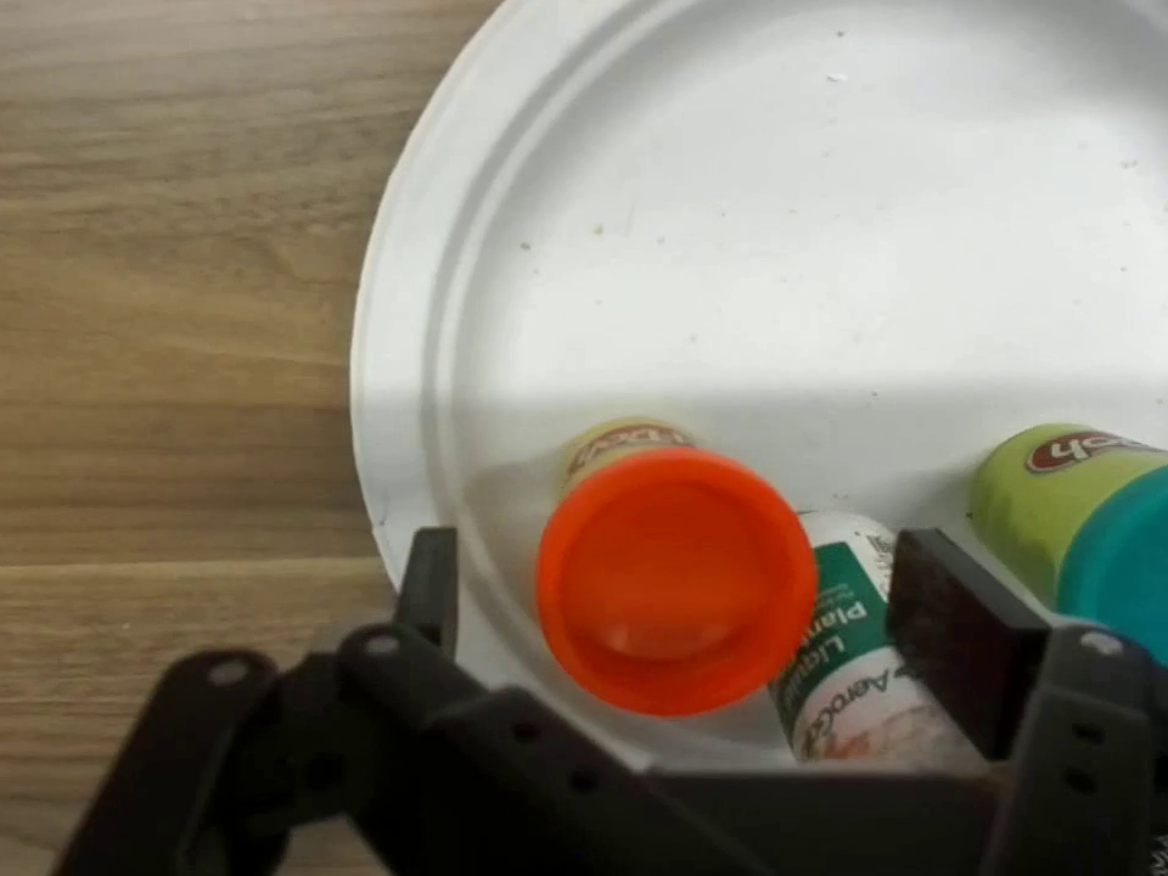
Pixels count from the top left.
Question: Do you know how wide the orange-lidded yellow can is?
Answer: 5.1 cm

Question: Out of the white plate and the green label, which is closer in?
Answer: the green label

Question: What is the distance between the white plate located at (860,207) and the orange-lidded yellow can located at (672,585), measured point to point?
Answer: 9.6 cm

